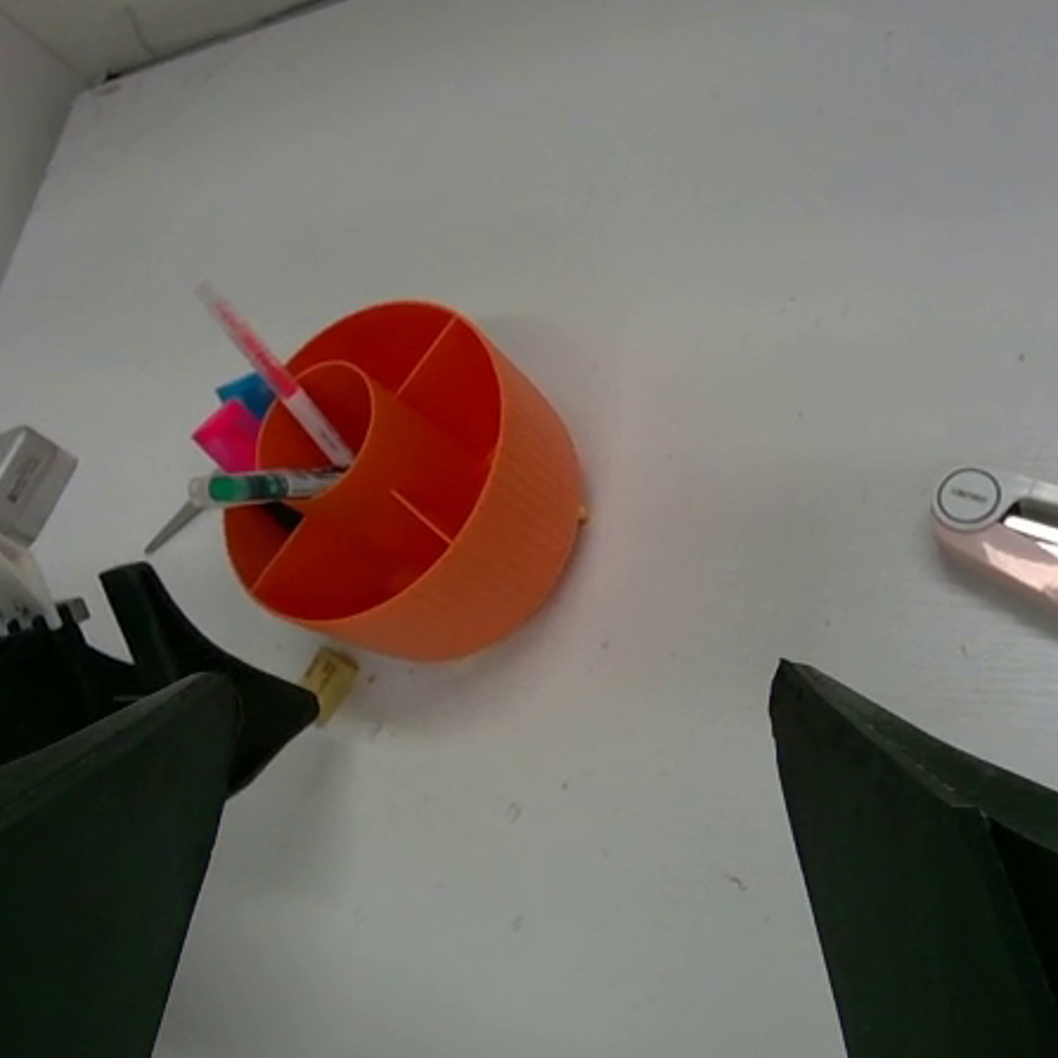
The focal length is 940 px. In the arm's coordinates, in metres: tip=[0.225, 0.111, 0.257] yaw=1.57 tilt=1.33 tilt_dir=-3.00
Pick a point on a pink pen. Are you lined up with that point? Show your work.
Pink pen: pixel (259, 358)
Spot straight below the gripper: (841, 849)
Error right in the image ~ -0.169 m
Error up in the image ~ 0.185 m
Image right, in the arm's axes = (cos(yaw), sin(yaw)) = (cos(1.57), sin(1.57)) = (0.001, 1.000)
Image up, in the arm's axes = (-sin(yaw), cos(yaw)) = (-1.000, 0.001)
Move = error right * image right + error up * image up = -0.169 * (0.001, 1.000) + 0.185 * (-1.000, 0.001) = (-0.185, -0.169) m
New position = tip + move = (0.225, 0.111) + (-0.185, -0.169) = (0.040, -0.058) m
Length of the move = sqrt((-0.185)**2 + (-0.169)**2) = 0.251 m
Lined up (within 0.02 m)? 0.251 >= 0.02, so no
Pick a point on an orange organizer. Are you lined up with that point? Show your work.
Orange organizer: pixel (491, 524)
Spot straight below the gripper: (841, 849)
Error right in the image ~ -0.095 m
Error up in the image ~ 0.117 m
Image right, in the arm's axes = (cos(yaw), sin(yaw)) = (cos(1.57), sin(1.57)) = (0.001, 1.000)
Image up, in the arm's axes = (-sin(yaw), cos(yaw)) = (-1.000, 0.001)
Move = error right * image right + error up * image up = -0.095 * (0.001, 1.000) + 0.117 * (-1.000, 0.001) = (-0.117, -0.095) m
New position = tip + move = (0.225, 0.111) + (-0.117, -0.095) = (0.108, 0.016) m
Length of the move = sqrt((-0.117)**2 + (-0.095)**2) = 0.151 m
Lined up (within 0.02 m)? 0.151 >= 0.02, so no
